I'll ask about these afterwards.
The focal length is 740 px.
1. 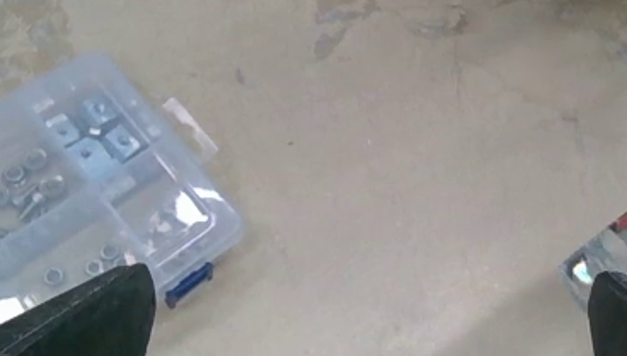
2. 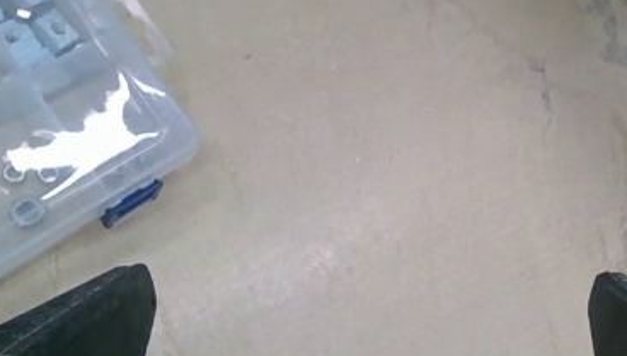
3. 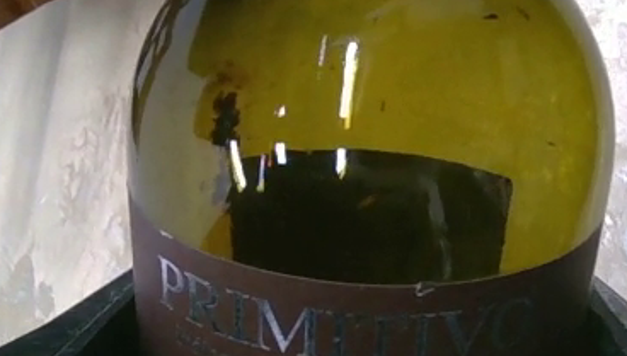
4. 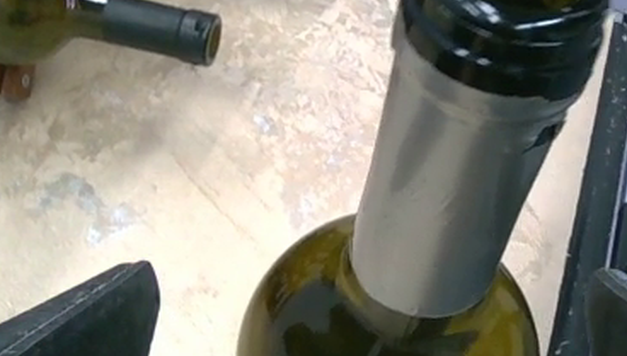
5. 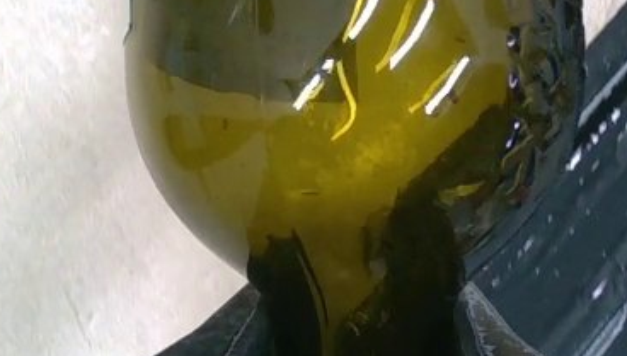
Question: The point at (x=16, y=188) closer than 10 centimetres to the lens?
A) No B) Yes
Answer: A)

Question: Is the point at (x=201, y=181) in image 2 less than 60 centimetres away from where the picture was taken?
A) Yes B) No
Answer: A)

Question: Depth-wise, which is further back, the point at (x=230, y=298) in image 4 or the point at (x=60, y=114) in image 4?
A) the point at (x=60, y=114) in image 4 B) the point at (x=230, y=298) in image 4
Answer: A)

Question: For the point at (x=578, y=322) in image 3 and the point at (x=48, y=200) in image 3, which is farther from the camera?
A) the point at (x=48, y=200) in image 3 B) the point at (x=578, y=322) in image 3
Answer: A)

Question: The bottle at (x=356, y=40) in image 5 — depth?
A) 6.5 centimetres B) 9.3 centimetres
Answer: B)

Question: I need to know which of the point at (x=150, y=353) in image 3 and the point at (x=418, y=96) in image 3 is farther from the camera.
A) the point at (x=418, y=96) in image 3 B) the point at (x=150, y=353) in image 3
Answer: B)

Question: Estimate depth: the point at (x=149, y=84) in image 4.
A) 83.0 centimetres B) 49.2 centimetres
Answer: B)

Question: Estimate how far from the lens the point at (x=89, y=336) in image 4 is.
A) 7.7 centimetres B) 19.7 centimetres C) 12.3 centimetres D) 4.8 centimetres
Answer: C)

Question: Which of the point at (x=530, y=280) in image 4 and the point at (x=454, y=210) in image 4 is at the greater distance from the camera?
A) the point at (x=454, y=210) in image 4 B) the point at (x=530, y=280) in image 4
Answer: B)

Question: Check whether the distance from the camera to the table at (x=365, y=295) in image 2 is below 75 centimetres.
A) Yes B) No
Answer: A)

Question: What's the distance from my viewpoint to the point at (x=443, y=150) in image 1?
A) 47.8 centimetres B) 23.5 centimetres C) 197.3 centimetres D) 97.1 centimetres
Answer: A)

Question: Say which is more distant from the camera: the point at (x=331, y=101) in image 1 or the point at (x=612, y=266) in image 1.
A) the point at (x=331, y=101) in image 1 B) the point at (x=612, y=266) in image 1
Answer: A)

